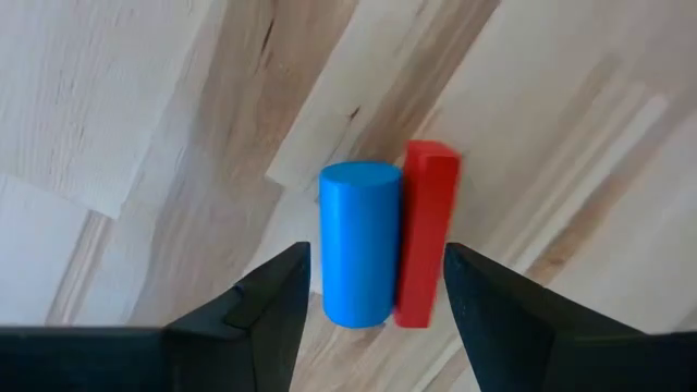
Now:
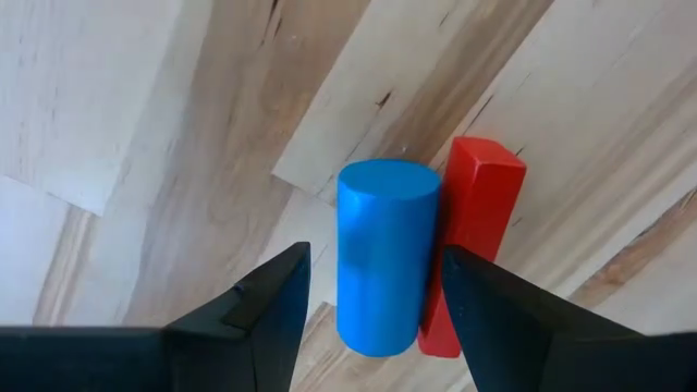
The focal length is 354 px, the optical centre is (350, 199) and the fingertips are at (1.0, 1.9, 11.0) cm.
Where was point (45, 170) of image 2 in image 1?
[70, 179]
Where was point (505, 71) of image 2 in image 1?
[449, 87]
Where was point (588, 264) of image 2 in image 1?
[534, 245]
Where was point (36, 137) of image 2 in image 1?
[65, 151]
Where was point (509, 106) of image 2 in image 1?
[453, 115]
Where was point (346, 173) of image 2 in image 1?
[326, 172]
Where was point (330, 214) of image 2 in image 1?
[314, 209]
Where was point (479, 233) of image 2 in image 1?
[431, 216]
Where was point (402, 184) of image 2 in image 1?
[371, 175]
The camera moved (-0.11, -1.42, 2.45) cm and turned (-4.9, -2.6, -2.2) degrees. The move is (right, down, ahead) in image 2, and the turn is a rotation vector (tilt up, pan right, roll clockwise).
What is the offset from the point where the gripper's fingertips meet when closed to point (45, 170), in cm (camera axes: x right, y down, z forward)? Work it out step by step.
Same point in image 1: (70, 179)
Lens distortion: small
With the camera's turn undone = (70, 179) rotated by (4.9, 2.6, 2.2) degrees = (94, 139)
Disparity in x = 94 - 45 = 49 px
Pixels from centre = 94 - 350 = -256 px
Depth = (focal length × move right - pixels from centre × move ahead) / disparity = (354 × (-0.11) - (-256) × 2.45) / 49 = (-38.94 - (-627.2)) / 49 = 588.26 / 49 = 12.0 cm
Right of the camera ≈ -10.5 cm
Down from the camera ≈ -1.0 cm
Offset = (right, down, depth) - fingertips = (-10.5, -1.0, 12.0) - (1.0, 1.9, 11.0) = (-11.5, -2.9, 1.0) cm
If I closed now, would that point be between the fingertips? no
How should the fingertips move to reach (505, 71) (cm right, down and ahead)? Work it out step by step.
Same point in image 1: (449, 87)
Lens distortion: small
With the camera's turn undone = (449, 87) rotated by (4.9, 2.6, 2.2) degrees = (475, 55)
Disparity in x = 475 - 505 = -30 px
Pixels from centre = 475 - 350 = 125 px
Depth = (focal length × move right - pixels from centre × move ahead) / disparity = (354 × (-0.11) - 125 × 2.45) / (-30) = (-38.94 - 306.25) / (-30) = -345.19 / (-30) = 11.5 cm
Right of the camera = (x - centre x) × depth / focal length = (505 - 350) × 11.5 / 354 = 5.0 cm
Down from the camera = (y - centre y) × depth / focal length = (71 - 199) × 11.5 / 354 = -4.2 cm
Offset = (right, down, depth) - fingertips = (5.0, -4.2, 11.5) - (1.0, 1.9, 11.0) = (4.0, -6.1, 0.5) cm
If I closed now, would that point be between the fingertips? no
